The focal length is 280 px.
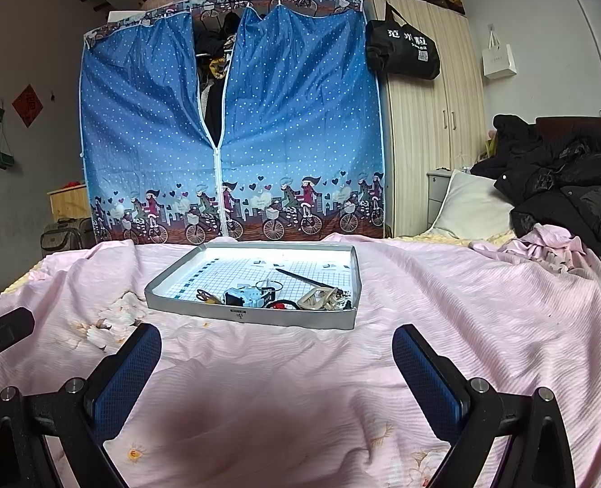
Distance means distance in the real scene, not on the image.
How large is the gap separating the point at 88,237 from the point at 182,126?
32.07 inches

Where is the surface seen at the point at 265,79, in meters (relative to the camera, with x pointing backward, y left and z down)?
(-1.082, 0.144, -0.737)

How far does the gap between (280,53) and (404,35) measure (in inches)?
23.30

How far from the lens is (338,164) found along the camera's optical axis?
118.8 cm

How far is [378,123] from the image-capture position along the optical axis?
3.946 feet

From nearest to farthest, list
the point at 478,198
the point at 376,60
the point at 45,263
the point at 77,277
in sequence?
the point at 77,277, the point at 45,263, the point at 478,198, the point at 376,60

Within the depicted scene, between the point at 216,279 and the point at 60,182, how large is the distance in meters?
2.499

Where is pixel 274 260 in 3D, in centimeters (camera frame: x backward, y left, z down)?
(-59.5, 5.6, 3.5)

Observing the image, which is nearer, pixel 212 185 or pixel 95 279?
pixel 95 279

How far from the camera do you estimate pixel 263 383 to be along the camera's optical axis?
0.815 feet

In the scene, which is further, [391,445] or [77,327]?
[77,327]

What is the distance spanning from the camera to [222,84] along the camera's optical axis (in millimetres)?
1083

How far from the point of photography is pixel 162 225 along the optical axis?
1186mm

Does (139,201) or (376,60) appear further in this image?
(139,201)

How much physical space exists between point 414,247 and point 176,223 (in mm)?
1025

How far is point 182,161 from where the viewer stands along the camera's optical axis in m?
1.116

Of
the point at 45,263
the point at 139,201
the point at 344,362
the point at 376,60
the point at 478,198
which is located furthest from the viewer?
the point at 139,201

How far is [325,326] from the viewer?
0.360 meters

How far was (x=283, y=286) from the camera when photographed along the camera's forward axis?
18.99 inches

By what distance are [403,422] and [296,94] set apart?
1.237 metres

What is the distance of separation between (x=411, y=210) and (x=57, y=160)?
9.522 feet

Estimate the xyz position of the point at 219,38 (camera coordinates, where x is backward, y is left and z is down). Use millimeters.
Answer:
(-1033, 367, -1008)

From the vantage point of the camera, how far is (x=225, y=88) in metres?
1.061
